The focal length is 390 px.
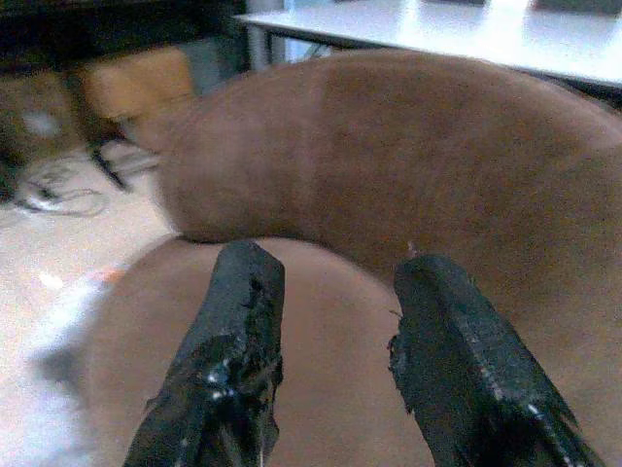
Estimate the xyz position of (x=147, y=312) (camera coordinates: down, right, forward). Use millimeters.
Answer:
(135, -273, 645)

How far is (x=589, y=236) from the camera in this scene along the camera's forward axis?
1.379ft

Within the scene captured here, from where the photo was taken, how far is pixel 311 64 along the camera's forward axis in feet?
2.508

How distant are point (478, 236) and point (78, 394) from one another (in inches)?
24.92

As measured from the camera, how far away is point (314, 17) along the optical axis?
3.455ft

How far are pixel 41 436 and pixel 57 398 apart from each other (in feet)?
0.207

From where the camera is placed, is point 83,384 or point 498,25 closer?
point 83,384

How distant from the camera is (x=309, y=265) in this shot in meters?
0.765

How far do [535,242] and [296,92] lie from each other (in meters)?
0.490

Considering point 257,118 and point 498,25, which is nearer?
point 257,118

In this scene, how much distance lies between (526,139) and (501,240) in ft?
0.466

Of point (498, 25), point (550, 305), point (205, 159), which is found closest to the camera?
point (550, 305)

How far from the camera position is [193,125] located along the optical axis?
0.743 metres

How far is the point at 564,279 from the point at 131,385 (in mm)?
561

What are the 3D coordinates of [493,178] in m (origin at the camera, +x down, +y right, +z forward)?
(-0.072, 0.251, 0.551)

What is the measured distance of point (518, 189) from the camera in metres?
0.520

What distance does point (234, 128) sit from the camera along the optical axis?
2.450ft

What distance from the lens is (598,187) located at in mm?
446

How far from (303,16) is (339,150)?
0.562m

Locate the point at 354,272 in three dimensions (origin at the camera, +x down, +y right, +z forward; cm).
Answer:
(8.2, 7.8, 75.6)

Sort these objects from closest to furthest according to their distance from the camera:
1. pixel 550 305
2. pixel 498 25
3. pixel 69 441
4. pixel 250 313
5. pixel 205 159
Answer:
pixel 250 313 < pixel 550 305 < pixel 69 441 < pixel 205 159 < pixel 498 25

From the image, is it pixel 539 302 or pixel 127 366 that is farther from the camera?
pixel 127 366

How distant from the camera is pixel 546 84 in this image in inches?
22.88
